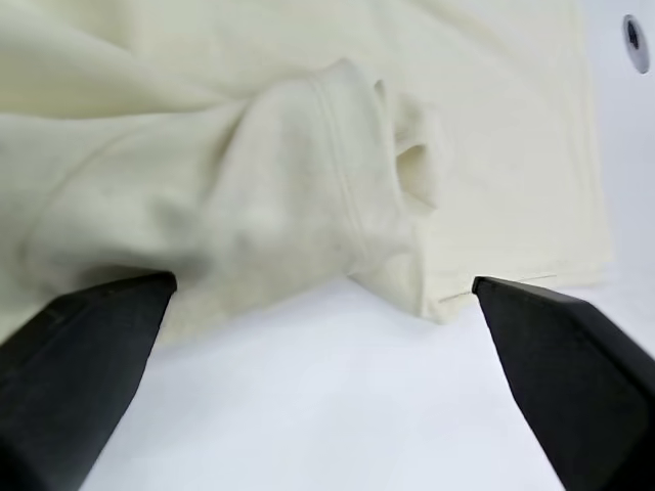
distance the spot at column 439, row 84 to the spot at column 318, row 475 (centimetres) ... 21.7
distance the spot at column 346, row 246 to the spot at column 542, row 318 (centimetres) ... 5.5
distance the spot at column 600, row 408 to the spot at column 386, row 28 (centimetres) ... 18.2
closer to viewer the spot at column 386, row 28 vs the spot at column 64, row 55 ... spot at column 64, row 55
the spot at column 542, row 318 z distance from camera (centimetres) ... 6.9
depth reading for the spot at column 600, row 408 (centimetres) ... 5.4
